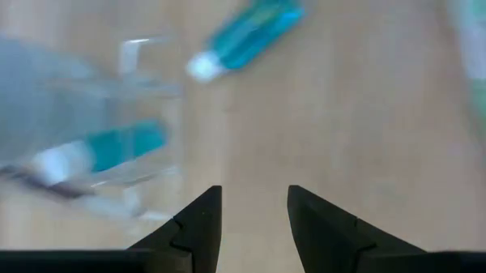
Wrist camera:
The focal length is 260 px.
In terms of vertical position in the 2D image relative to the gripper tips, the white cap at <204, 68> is further up.
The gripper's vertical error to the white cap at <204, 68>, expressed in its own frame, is 4 centimetres up.
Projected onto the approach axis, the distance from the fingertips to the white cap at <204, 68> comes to 12 centimetres.
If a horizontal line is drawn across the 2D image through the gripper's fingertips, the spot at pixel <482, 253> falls below it.
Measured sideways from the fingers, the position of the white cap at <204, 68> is 3 centimetres left.
